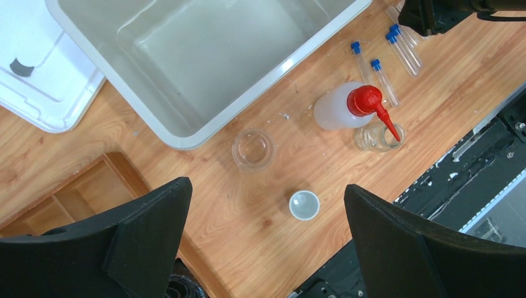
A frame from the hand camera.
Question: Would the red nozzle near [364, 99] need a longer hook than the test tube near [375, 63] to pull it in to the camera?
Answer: no

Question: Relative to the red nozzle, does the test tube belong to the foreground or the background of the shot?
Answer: the background

